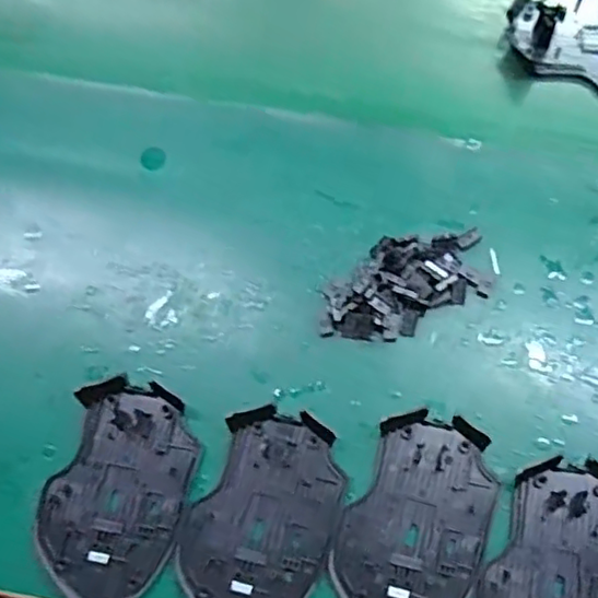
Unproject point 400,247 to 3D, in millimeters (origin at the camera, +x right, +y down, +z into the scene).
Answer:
(57, -27, 373)

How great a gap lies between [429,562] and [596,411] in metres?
0.120

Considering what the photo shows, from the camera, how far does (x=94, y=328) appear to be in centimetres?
38.2

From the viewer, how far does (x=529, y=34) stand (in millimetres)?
428

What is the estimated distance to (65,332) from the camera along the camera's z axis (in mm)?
383

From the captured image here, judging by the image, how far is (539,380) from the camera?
0.347 m

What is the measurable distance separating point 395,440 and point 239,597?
0.373ft

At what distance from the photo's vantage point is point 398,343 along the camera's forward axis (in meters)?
0.361

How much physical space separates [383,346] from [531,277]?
9.2cm

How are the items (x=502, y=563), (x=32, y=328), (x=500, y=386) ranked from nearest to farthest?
(x=502, y=563) < (x=500, y=386) < (x=32, y=328)

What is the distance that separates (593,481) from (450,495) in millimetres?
73

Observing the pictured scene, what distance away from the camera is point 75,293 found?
1.283ft

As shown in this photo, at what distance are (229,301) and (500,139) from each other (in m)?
0.186

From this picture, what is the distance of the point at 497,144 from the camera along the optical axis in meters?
0.402

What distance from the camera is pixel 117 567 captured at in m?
0.333

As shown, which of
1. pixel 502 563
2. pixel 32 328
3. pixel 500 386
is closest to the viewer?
pixel 502 563

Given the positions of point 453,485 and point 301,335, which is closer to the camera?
point 453,485

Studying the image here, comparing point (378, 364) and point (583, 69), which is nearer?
point (378, 364)

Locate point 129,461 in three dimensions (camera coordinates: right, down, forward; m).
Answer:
(-0.090, 0.088, 0.351)

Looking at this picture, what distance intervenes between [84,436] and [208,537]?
8.7 centimetres

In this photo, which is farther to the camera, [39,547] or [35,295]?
[35,295]

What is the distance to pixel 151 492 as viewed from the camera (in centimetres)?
34.4

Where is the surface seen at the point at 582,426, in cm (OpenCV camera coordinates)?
(15.0, 6.7, 33.6)
